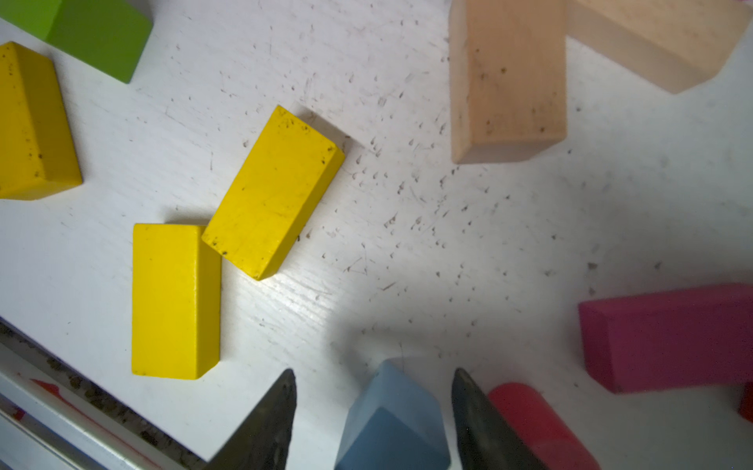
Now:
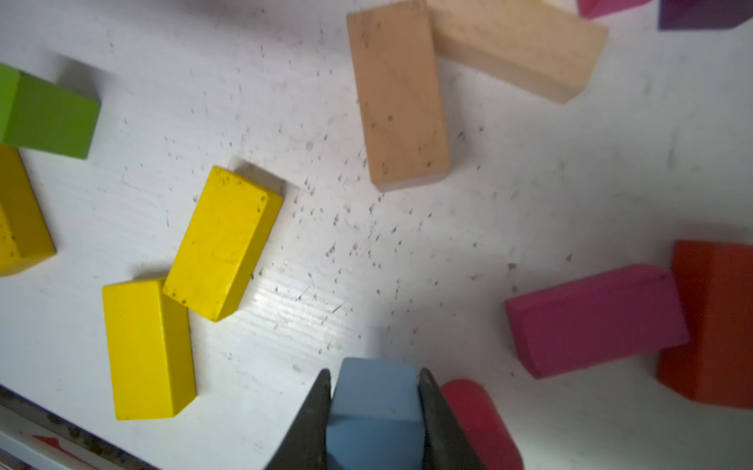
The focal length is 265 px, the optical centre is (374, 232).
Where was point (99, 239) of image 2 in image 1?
[132, 174]
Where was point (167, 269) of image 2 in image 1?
[206, 216]
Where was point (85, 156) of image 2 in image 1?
[128, 80]
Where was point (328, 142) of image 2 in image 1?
[404, 101]
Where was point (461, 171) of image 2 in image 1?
[549, 153]
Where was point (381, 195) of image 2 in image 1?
[456, 167]
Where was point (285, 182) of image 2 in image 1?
[348, 139]
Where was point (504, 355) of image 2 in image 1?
[570, 363]
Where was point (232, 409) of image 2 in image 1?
[257, 381]
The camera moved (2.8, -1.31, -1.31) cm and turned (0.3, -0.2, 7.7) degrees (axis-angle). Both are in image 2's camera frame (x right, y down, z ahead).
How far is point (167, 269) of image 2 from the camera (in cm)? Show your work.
In image 1: (206, 216)
Lens distortion: small
With the camera's turn undone = (206, 216) rotated by (-0.3, 0.2, -7.7) degrees = (207, 240)
Parallax in x = 207 - 167 = 40 px
Pixels from centre = 207 - 374 = -167 px
Depth = (focal length · move right - pixels from centre · move ahead) / parallax = (265 · 2.8 - (-167) · (-1.31)) / 40 = (742 - 218.77) / 40 = 523.23 / 40 = 13.1 cm
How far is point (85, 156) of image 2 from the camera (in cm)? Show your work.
In image 1: (128, 80)
Lens distortion: small, but non-square pixels can throw off triangulation
Estimated depth ≈ 13.8 cm
